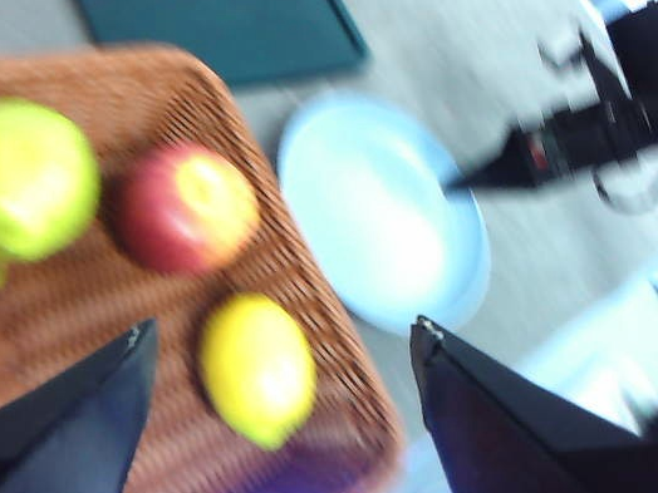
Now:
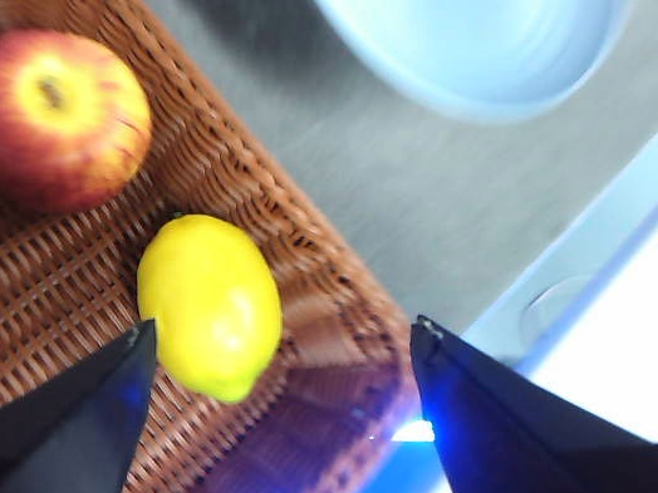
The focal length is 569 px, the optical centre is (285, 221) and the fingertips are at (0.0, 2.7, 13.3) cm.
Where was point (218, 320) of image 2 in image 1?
[267, 375]
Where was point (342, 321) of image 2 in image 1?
[350, 408]
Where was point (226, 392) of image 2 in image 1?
[265, 437]
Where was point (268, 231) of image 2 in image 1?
[309, 326]
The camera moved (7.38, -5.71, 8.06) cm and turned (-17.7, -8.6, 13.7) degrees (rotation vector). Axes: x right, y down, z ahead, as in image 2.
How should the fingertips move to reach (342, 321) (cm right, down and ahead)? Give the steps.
Same point in image 1: (350, 408)
Lens distortion: small
Corrected for the turn = (350, 408) rotated by (17.7, 8.6, -13.7) degrees = (455, 200)
Parallax in y = 200 - 321 = -121 px
Pixels from centre = 200 - 221 = -21 px
Depth = (focal length * move down - pixels from centre * move ahead) / parallax = (569 * (-5.71) - (-21) * 8.06) / (-121) = (-3248.99 - (-169.26)) / (-121) = -3079.73 / (-121) = 25.5 cm
Right of the camera = (x - centre x) * depth / focal length = (342 - 285) * 25.5 / 569 = 2.6 cm
Down from the camera = (y - centre y) * depth / focal length = (321 - 221) * 25.5 / 569 = 4.5 cm
From the fingertips = (right, down, depth) - fingertips = (2.6, 4.5, 25.5) - (0.0, 2.7, 13.3) = (2.6, 1.8, 12.2) cm
Is that point where the fingertips would close? no
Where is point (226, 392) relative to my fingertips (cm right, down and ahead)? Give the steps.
Same point in image 1: (265, 437)
Lens distortion: small
Corrected for the turn = (265, 437) rotated by (17.7, 8.6, -13.7) degrees = (378, 243)
Parallax in x = 378 - 226 = 152 px
Pixels from centre = 378 - 285 = 93 px
Depth = (focal length * move right - pixels from centre * move ahead) / parallax = (569 * 7.38 - 93 * 8.06) / 152 = (4199.22 - 749.58) / 152 = 3449.64 / 152 = 22.7 cm
Right of the camera = (x - centre x) * depth / focal length = (226 - 285) * 22.7 / 569 = -2.4 cm
Down from the camera = (y - centre y) * depth / focal length = (392 - 221) * 22.7 / 569 = 6.8 cm
From the fingertips = (right, down, depth) - fingertips = (-2.4, 6.8, 22.7) - (0.0, 2.7, 13.3) = (-2.4, 4.1, 9.4) cm
Is that point where the fingertips would close? no
